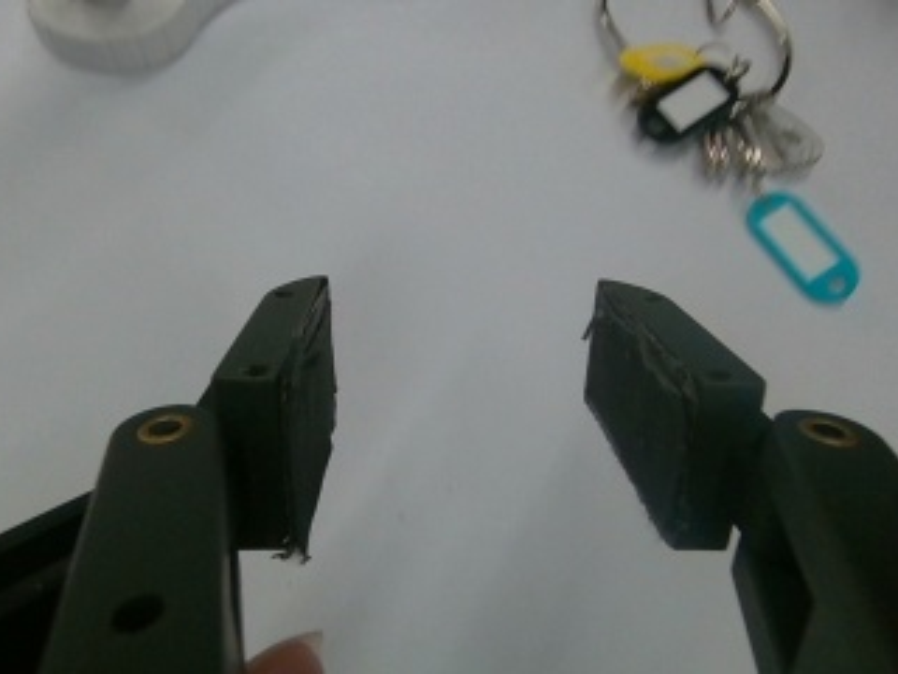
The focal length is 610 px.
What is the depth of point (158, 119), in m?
0.21
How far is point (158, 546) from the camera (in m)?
0.06
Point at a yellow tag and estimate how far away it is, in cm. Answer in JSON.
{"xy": [658, 63], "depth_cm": 24.0}
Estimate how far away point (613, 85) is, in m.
0.25
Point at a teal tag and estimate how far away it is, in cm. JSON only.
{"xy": [792, 234], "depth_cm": 22.8}
